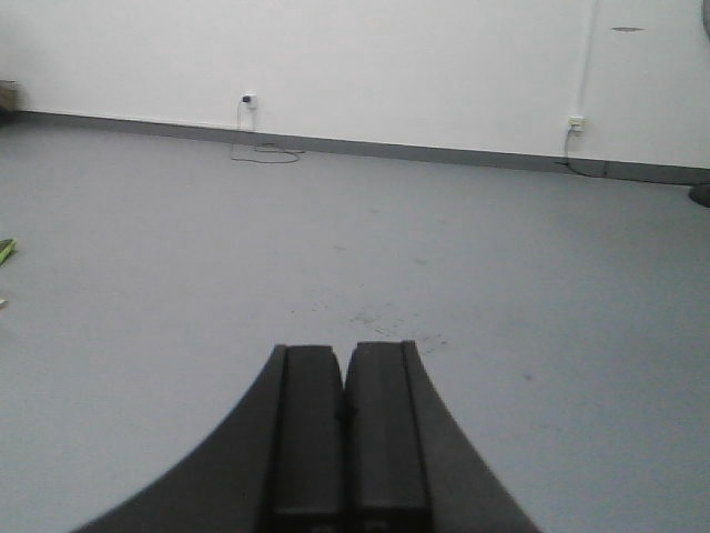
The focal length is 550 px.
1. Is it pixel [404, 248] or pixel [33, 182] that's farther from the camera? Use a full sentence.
From the camera's viewpoint, the farther of pixel [404, 248] and pixel [33, 182] is pixel [33, 182].
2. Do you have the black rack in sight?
No
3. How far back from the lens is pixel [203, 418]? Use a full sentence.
The image puts pixel [203, 418] at a depth of 1.39 m.
